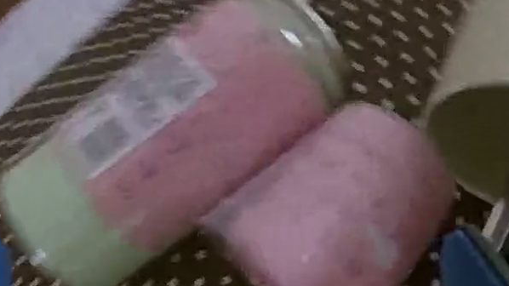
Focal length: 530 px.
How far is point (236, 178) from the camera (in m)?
0.185
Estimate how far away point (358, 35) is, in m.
0.253
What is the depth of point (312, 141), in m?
0.170
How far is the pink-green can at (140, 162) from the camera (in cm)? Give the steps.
Physical size ≈ 14.2 cm
Edge pixels: (28, 257), (317, 15)
Apparent size = sqrt((317 - 28)^2 + (257 - 15)^2) = 377 px
Depth = focal length * physical size / apparent size = 530 * 14.2 / 377 = 20.0 cm
